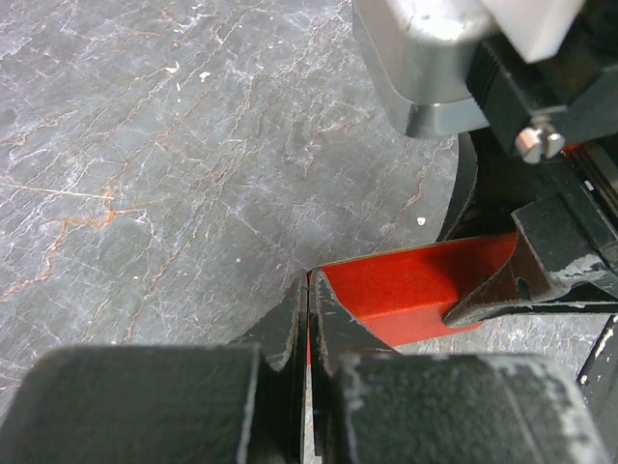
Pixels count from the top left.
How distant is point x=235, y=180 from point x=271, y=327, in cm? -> 19.1
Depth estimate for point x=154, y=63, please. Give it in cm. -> 29.3
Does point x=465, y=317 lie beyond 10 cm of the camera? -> yes
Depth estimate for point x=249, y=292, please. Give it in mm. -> 240
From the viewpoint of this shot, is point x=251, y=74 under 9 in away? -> no
